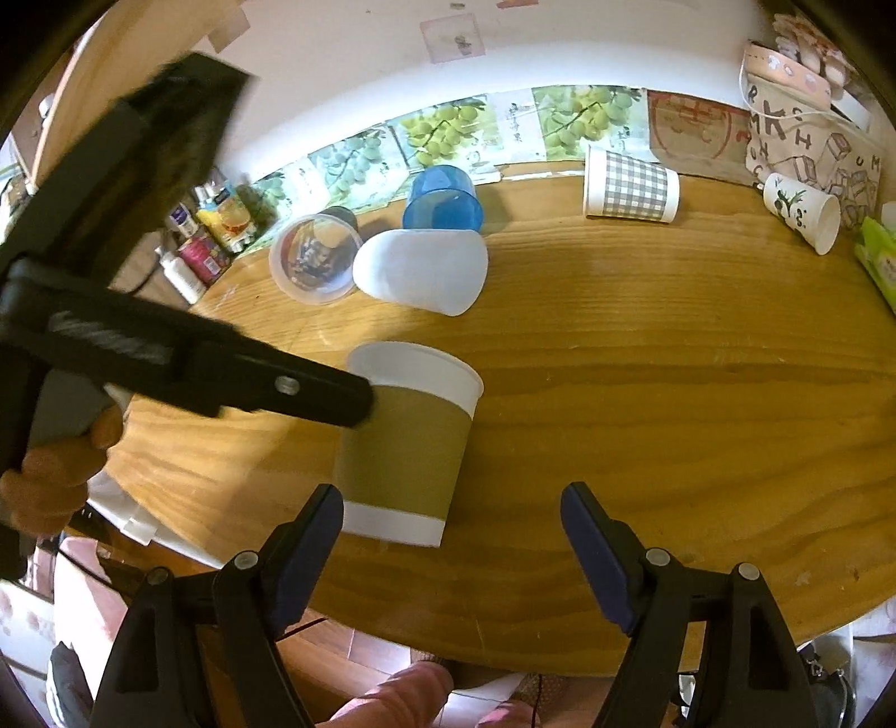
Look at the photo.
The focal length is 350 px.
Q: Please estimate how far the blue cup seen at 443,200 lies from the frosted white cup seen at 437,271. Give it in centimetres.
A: Roughly 10.4 centimetres.
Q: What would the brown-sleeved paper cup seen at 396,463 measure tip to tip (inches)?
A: Around 3.2 inches long.
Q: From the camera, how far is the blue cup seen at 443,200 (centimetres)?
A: About 26.1 centimetres from the camera.
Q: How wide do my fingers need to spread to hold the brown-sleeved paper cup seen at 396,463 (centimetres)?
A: Something like 5.4 centimetres.
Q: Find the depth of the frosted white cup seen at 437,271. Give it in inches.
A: 8.1 inches.
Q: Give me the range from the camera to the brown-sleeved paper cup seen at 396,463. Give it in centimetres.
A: That's 13.7 centimetres.
